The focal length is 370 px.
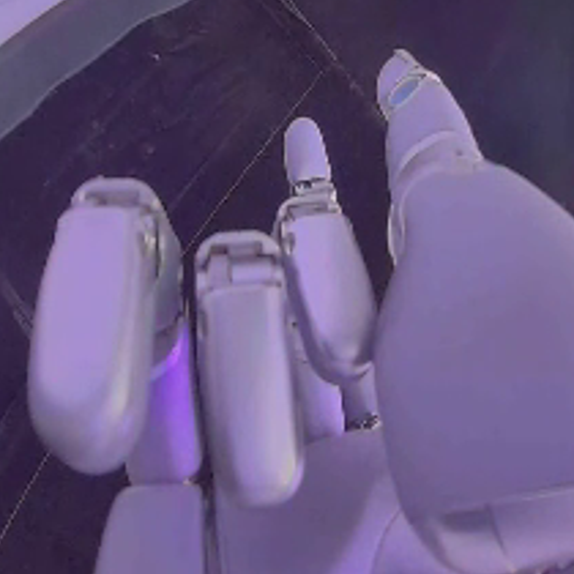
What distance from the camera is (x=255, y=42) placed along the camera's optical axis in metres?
0.804

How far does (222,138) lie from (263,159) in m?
0.102

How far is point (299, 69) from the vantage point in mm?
854

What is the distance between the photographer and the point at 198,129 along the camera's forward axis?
783mm

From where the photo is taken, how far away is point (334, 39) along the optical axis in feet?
2.701

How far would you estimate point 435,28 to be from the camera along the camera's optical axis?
711mm

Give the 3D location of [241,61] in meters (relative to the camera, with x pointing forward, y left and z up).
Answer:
(0.800, 0.122, 0.404)

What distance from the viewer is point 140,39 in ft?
2.319

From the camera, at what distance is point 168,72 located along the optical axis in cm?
74.2

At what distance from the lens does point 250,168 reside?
83.0 cm

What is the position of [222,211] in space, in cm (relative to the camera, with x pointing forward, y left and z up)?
(81.4, 14.2, 12.6)

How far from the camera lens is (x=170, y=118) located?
0.757 m

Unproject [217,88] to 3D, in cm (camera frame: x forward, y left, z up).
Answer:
(78.8, 17.0, 34.1)

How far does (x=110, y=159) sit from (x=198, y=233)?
8.50 inches
